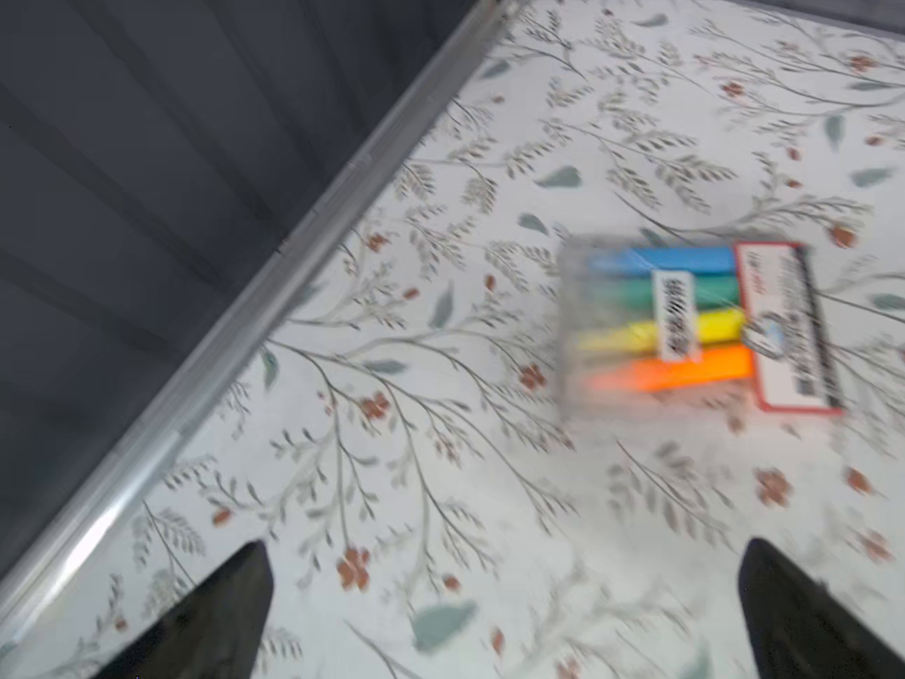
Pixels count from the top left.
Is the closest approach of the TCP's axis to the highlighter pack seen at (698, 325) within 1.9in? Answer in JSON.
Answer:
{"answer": false}
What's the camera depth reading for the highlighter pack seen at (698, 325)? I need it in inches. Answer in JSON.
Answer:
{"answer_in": 9.9}
